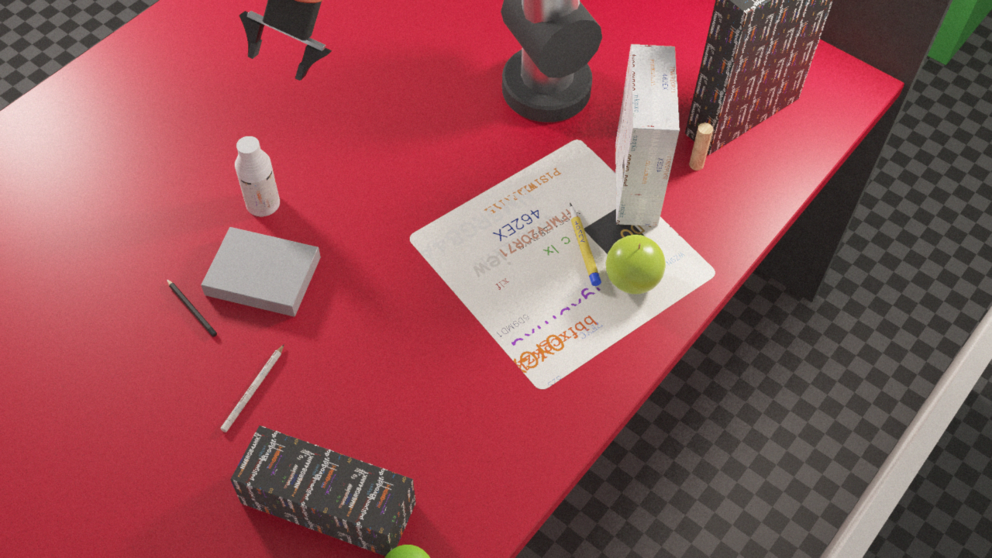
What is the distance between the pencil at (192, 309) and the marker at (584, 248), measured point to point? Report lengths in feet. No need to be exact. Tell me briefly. Around 2 ft, point to point.
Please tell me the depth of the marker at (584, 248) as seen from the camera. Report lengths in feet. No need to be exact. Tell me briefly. That's 5 ft.
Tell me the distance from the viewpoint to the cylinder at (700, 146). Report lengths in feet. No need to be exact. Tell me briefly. 5 ft.
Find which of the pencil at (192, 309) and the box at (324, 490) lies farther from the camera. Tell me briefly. It's the pencil.
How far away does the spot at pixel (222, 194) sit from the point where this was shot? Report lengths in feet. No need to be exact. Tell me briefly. I'd estimate 5 ft.
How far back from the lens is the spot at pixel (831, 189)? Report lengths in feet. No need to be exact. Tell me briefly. Close to 7 ft.
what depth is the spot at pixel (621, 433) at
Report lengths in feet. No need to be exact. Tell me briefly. About 7 ft.
